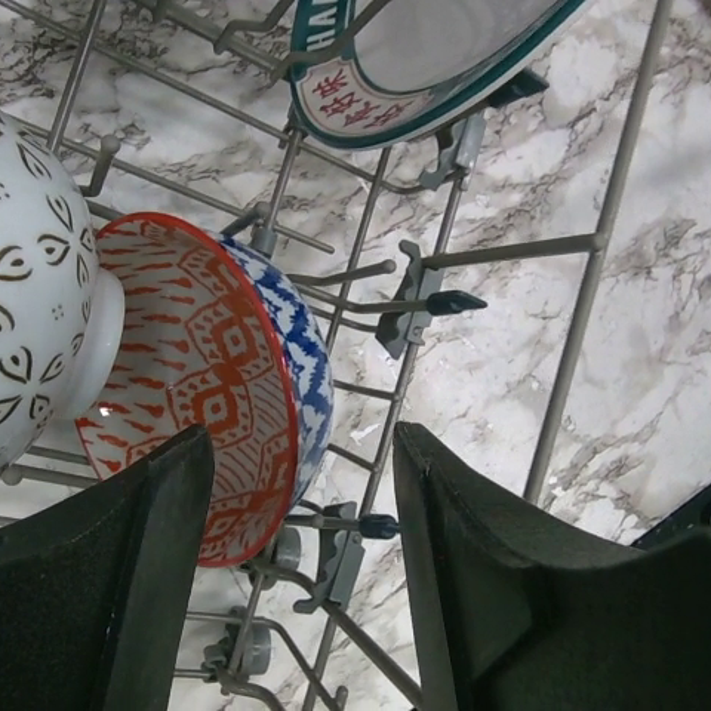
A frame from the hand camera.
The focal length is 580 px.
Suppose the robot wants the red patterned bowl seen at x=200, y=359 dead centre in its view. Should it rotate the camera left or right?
Left

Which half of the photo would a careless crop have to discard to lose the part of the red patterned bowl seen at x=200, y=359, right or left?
Left

